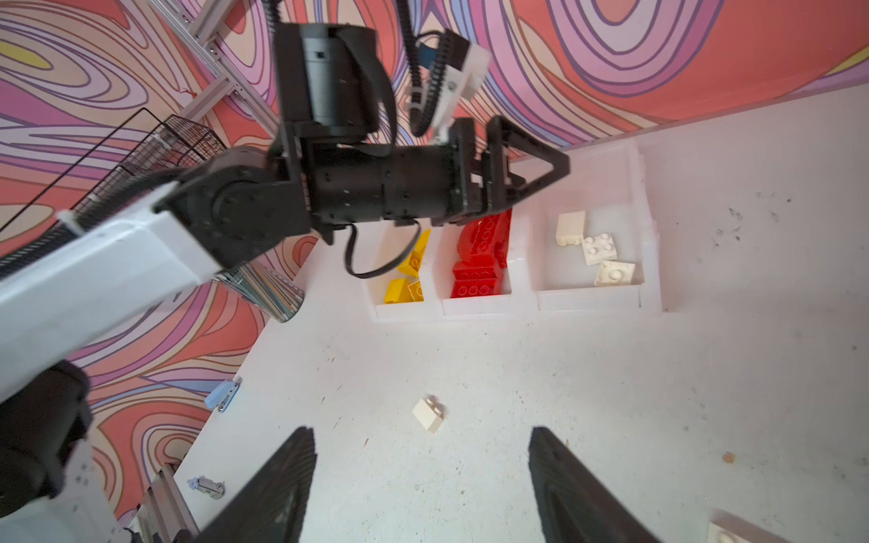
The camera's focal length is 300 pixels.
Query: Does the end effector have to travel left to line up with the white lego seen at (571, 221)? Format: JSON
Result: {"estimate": false}
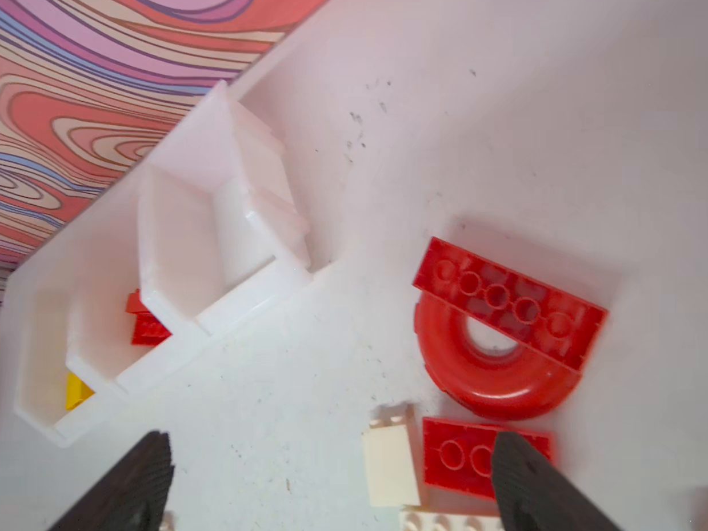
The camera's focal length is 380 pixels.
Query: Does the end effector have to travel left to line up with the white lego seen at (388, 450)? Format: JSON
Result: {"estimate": false}
